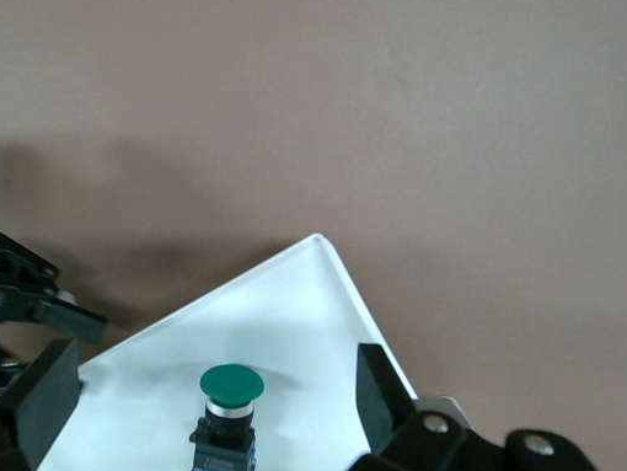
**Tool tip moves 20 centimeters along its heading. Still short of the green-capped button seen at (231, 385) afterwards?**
no

